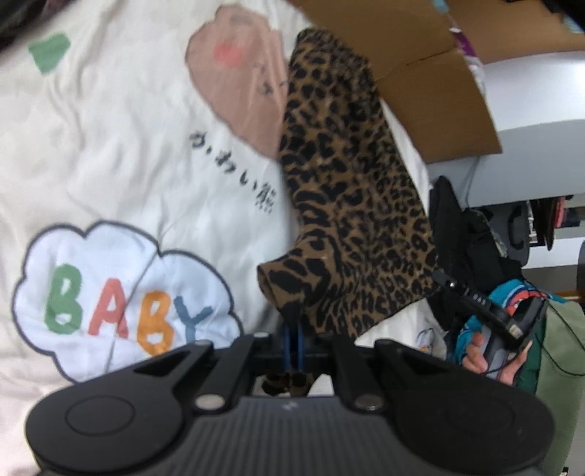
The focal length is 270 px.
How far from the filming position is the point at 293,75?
224 millimetres

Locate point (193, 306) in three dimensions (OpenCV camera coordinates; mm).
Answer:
(-64, 29, 160)

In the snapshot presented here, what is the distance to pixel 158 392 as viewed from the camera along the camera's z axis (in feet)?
0.191

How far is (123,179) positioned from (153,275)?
6.0cm

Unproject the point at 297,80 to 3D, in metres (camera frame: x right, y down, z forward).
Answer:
(0.003, -0.182, 0.225)

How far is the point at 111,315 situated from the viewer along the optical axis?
0.397 ft

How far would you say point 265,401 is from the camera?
0.197 feet

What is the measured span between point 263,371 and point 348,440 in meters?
0.054

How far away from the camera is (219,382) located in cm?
6.8

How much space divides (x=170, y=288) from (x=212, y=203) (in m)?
0.063

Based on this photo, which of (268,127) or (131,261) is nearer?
(131,261)

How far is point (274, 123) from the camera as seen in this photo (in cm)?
20.8

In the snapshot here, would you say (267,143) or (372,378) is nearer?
(372,378)

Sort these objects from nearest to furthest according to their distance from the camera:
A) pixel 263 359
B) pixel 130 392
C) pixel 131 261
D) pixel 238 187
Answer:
pixel 130 392 → pixel 263 359 → pixel 131 261 → pixel 238 187

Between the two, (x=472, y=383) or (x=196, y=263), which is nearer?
(x=472, y=383)

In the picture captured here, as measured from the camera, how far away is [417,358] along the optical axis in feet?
0.261

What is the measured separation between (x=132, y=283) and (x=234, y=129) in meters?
0.132

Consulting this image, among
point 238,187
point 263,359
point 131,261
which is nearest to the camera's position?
point 263,359

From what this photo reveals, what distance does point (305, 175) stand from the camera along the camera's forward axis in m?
0.211

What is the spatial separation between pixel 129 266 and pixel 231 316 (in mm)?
77

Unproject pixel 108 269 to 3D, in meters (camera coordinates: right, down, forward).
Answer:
(-0.105, 0.005, 0.122)

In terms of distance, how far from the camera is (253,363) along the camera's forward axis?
9.3cm

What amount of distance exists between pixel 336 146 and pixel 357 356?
0.710 feet
